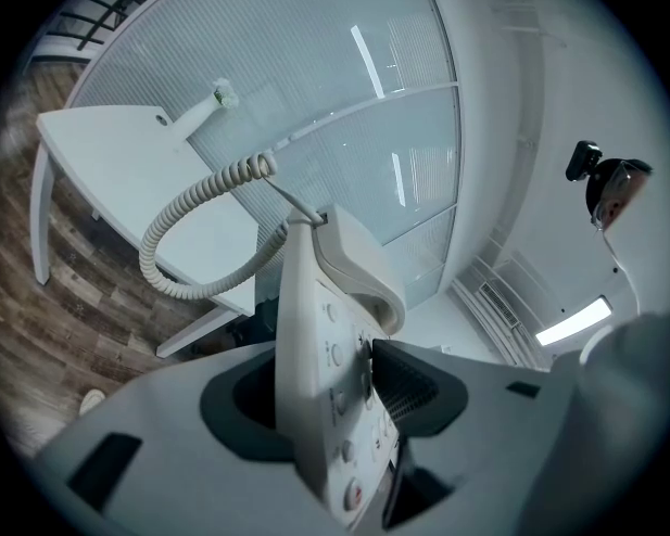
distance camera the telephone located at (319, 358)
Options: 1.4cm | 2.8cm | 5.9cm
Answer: 5.9cm
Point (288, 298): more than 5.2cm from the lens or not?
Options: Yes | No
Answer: Yes
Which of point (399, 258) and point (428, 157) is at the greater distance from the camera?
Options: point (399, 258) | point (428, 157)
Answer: point (399, 258)
